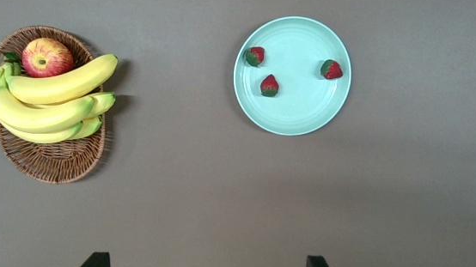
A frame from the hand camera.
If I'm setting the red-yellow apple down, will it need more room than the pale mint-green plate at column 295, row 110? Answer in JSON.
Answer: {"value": "no"}
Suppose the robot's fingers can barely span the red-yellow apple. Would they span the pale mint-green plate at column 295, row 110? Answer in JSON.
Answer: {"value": "no"}
